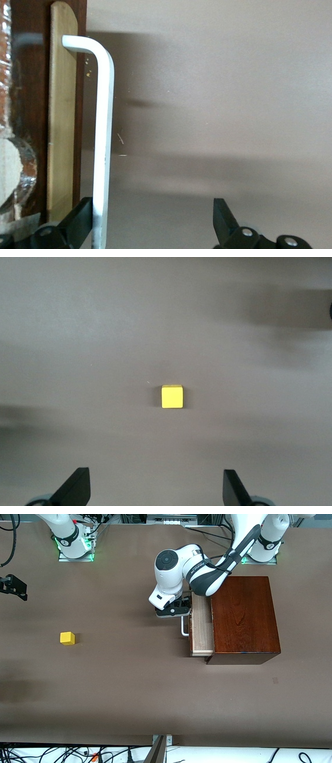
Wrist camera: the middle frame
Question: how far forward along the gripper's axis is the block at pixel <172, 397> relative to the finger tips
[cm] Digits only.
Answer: 38

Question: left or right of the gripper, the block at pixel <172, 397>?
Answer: right

